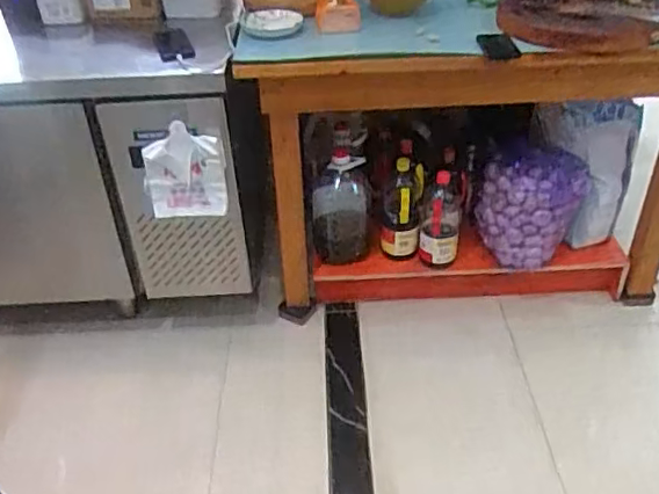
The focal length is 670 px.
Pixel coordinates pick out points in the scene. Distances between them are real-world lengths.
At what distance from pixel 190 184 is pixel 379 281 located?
2.300 feet

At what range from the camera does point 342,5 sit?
66.03 inches

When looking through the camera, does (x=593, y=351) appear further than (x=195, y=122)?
Yes

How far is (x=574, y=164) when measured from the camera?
72.95 inches

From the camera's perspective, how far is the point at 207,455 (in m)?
1.727

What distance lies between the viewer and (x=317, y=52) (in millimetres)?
1518

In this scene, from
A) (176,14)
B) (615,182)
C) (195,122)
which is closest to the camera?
(195,122)

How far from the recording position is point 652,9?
61.91 inches

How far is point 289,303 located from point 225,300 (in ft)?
0.656

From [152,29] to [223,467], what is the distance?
1123 mm

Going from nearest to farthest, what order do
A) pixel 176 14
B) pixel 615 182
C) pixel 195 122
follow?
1. pixel 195 122
2. pixel 176 14
3. pixel 615 182

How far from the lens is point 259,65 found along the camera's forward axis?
59.03 inches

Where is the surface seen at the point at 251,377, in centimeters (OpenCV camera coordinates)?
(-21.8, 36.3, 187.4)

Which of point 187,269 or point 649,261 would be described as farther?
point 649,261

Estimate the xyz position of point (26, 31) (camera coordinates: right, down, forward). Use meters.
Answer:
(-0.791, -0.561, 1.759)

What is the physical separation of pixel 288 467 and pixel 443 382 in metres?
0.489

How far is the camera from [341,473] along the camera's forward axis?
177.9cm

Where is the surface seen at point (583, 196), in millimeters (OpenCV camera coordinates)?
(681, -136, 1812)

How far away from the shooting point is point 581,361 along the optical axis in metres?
1.901

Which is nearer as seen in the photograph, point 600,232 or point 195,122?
point 195,122

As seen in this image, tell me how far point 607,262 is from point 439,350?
59.0cm

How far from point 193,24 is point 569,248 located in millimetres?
1264

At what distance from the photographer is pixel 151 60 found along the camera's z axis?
5.204 feet
